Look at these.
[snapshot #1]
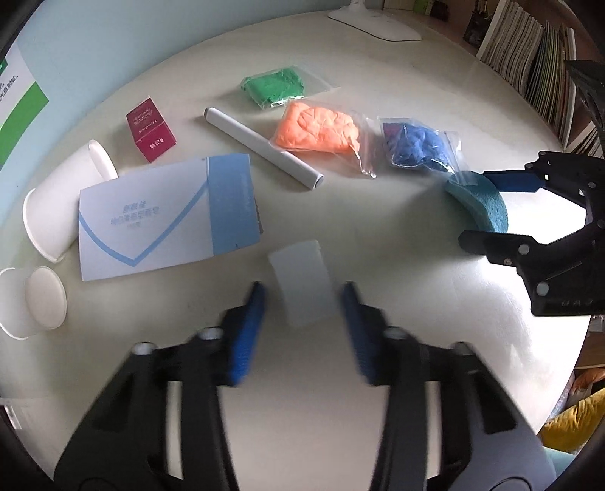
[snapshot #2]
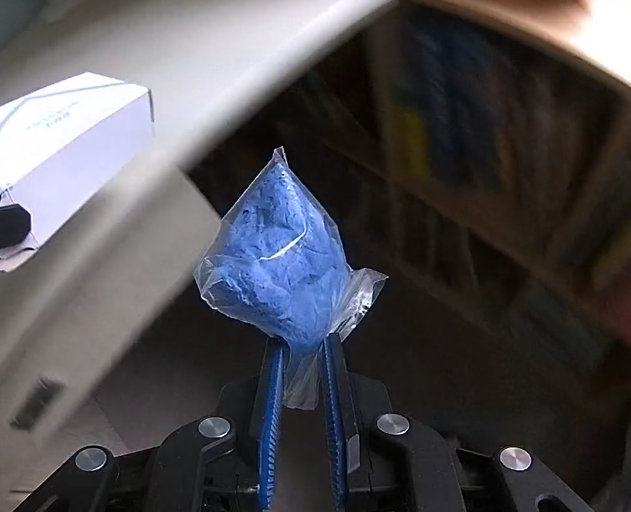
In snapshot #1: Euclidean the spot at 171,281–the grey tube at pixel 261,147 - 111 mm
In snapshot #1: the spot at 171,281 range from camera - 130 mm
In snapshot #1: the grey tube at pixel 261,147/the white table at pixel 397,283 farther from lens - the grey tube
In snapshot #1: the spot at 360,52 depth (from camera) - 223 mm
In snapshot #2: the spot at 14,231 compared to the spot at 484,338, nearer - the spot at 14,231
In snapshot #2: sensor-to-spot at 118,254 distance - 321 mm
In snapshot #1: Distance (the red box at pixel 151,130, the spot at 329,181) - 149 mm
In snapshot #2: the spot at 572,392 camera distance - 756 mm
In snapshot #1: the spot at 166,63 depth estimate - 235 mm
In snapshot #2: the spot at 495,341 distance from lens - 855 mm
